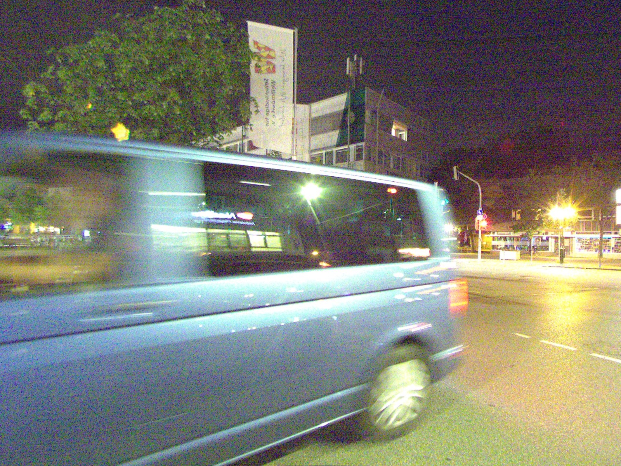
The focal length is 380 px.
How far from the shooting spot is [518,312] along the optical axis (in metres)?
7.63

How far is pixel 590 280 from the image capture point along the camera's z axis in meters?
14.8

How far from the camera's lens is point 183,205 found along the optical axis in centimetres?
229

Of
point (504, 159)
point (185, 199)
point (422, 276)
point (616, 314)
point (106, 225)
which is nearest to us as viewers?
point (106, 225)

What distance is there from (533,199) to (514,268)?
2624cm

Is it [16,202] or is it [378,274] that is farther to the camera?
[378,274]

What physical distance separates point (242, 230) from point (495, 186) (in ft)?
189

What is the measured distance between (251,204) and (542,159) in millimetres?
73954

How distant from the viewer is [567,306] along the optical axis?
27.7 feet

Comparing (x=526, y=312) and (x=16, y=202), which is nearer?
(x=16, y=202)

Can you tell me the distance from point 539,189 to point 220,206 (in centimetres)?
5640

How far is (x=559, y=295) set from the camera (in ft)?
33.8

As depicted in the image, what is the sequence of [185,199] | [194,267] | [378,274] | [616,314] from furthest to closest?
1. [616,314]
2. [378,274]
3. [185,199]
4. [194,267]

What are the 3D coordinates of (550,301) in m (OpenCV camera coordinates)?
(5.92, 1.62, 9.19)

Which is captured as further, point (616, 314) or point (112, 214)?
point (616, 314)

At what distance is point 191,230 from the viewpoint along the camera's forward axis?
2.14 m

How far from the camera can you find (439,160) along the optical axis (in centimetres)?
7075

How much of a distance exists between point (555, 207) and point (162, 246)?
32815 millimetres

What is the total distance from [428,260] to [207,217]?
5.71ft

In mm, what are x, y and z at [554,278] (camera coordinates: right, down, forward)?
(9972, 1791, 15216)

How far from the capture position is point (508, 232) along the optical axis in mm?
52065

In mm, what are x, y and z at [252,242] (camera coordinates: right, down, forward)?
(-322, 52, 2123)

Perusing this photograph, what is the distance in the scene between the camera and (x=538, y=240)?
5000 centimetres
